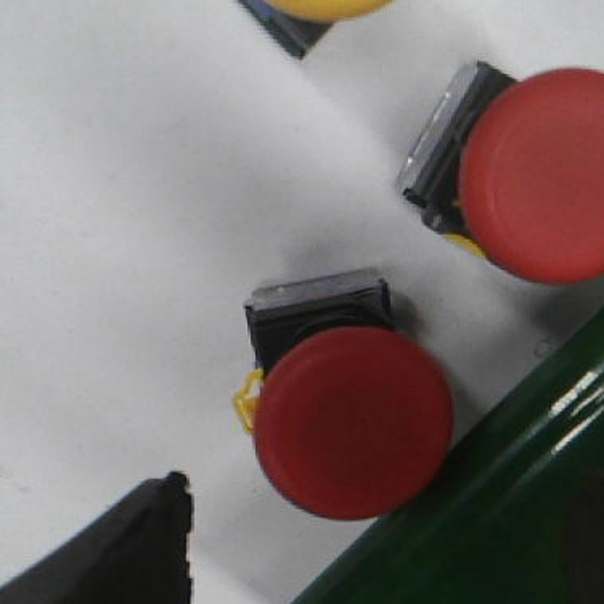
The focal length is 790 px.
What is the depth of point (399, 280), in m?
0.220
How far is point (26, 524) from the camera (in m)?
0.226
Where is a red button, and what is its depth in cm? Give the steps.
Position in the image: (566, 161)
Edge pixels: (564, 69), (564, 281)
Span in pixels = 281 - 69 = 212 px
Physical span ~ 3.7 cm
Depth = focal length * physical span / span in pixels = 790 * 3.7 / 212 = 13.8 cm
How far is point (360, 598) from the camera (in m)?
0.169
